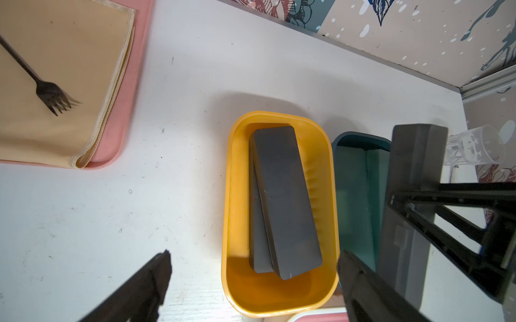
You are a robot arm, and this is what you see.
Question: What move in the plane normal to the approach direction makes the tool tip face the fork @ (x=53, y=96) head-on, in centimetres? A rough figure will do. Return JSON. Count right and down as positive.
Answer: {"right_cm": -27, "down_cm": -5}

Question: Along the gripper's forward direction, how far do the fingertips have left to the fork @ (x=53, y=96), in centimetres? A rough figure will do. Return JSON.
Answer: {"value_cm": 18}

